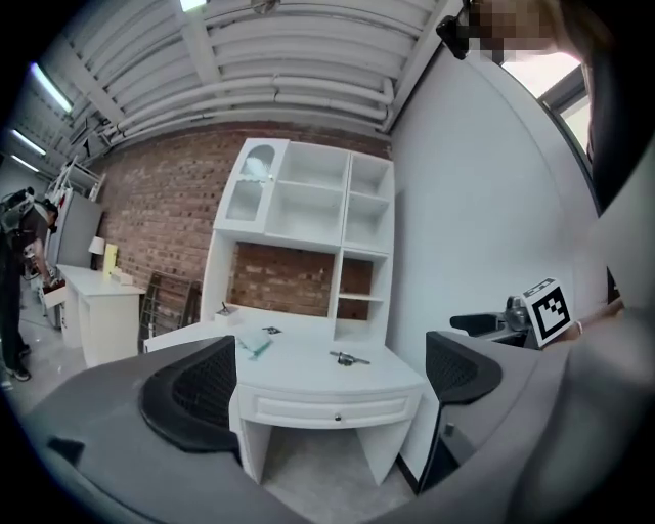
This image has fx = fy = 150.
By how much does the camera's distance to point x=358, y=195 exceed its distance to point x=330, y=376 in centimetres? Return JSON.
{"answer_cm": 41.9}

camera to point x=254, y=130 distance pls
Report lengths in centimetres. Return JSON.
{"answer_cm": 116.6}

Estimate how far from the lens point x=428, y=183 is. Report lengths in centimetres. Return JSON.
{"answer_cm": 84.4}

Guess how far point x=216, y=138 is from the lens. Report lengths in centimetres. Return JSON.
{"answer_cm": 109.6}

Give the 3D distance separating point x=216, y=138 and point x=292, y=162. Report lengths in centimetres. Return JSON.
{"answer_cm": 101.2}

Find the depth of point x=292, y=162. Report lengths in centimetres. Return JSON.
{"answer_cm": 101.0}

